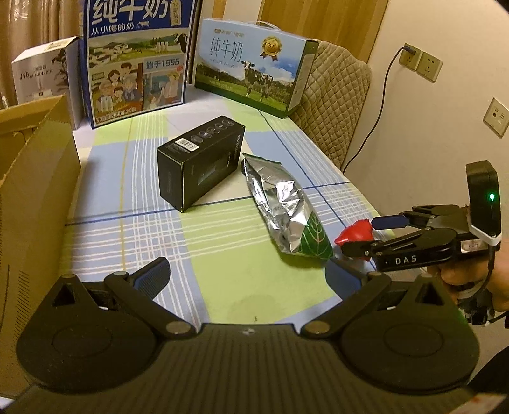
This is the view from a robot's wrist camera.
is the black box seen at column 193, row 163 down or up from the cardboard box seen at column 258, row 66 in the frame down
Would you say the black box seen at column 193, row 163 is farther from the viewer than the cardboard box seen at column 258, row 66, or closer to the viewer? closer
